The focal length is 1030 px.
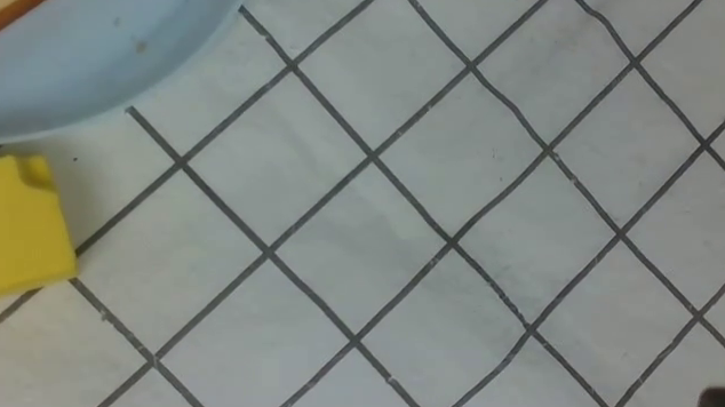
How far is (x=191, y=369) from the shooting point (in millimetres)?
323

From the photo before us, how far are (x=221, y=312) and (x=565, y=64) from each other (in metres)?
0.149

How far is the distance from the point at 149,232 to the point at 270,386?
6.2 cm

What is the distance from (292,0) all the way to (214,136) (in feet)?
0.175

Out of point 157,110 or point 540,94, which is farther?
point 540,94

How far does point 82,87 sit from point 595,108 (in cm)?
17.5

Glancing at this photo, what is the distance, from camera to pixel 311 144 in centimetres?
34.0

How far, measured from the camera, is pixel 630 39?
0.373m

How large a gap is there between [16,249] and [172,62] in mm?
77

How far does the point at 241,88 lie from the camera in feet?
1.105

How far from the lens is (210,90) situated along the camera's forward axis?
1.096ft

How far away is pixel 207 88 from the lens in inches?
13.14

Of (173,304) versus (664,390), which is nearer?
(173,304)

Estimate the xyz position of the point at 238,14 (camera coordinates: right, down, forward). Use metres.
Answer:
(-0.041, -0.062, 0.339)

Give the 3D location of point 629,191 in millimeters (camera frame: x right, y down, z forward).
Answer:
(95, -4, 367)

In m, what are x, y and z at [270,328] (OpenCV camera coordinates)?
(-0.029, 0.040, 0.330)

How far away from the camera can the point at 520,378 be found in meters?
0.349

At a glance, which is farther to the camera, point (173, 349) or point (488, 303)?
point (488, 303)

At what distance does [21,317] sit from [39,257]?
37 millimetres

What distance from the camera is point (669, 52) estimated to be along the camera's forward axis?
14.83 inches

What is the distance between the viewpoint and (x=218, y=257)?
0.329m
